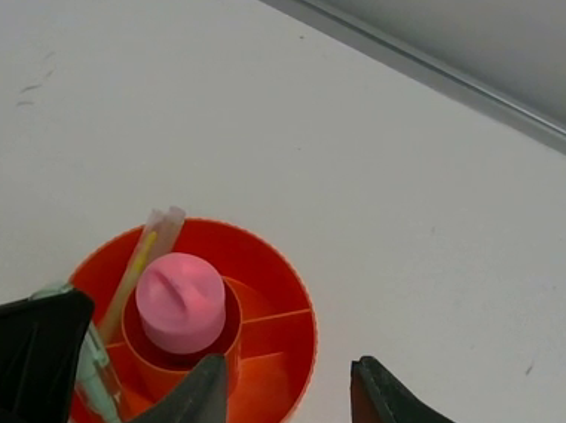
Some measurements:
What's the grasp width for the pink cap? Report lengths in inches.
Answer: 1.6
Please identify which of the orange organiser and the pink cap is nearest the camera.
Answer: pink cap
